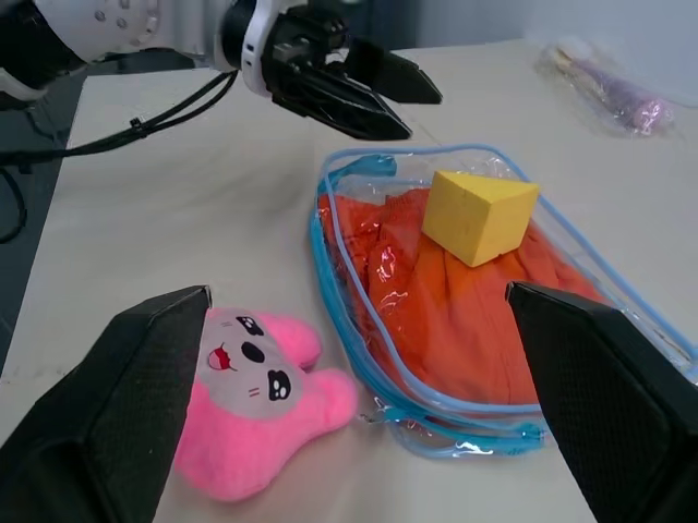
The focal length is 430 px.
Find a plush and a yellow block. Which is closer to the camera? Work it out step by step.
Plush: pixel (257, 405), depth ~ 18.2 cm
Yellow block: pixel (478, 215), depth ~ 26.4 cm
Comparison: 18.2 < 26.4
Answer: plush
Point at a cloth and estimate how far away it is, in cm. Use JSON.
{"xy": [444, 311], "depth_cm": 25.5}
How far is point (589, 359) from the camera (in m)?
0.070
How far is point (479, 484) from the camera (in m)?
0.212
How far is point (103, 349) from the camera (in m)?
0.067
